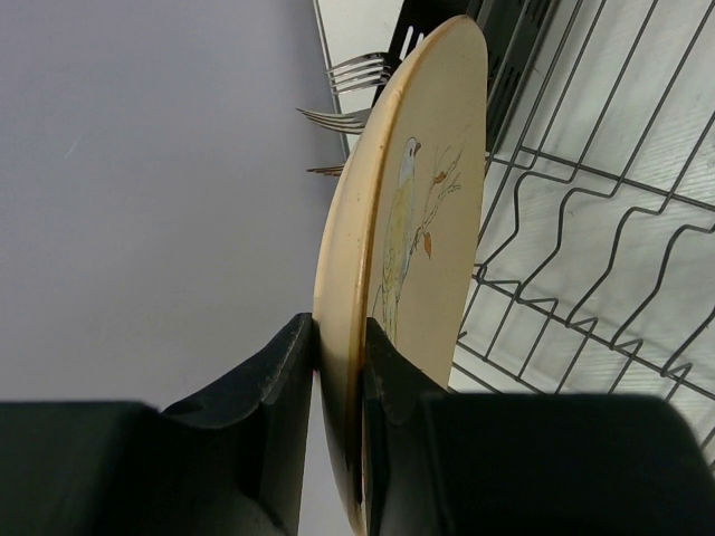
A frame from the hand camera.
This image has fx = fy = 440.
Which is farther from the spot the photo was taken from, point (234,292) or point (363,296)? Reply in plain English.
Point (234,292), it's more distant.
Please compare point (664,356) and point (44,344) and say which is nearer to the camera. Reply in plain English.
I'd say point (44,344).
depth of point (515,159)
Reply in plain English.
That's 13.9 inches.
Point (487,365) vs point (24,77), which is nearer the lens? Reply in plain English.
Should be point (24,77).
Tell me the distance between point (234,292) and point (24,77). Reply in plain English.
About 7.9 inches, straight-line.
need distance point (363,296) to point (515,159)
Reply in plain English.
11.3 inches or so.
What's the length of the vector from point (487,365) to point (664,356)? Reply in plain English.
Close to 5.2 inches.
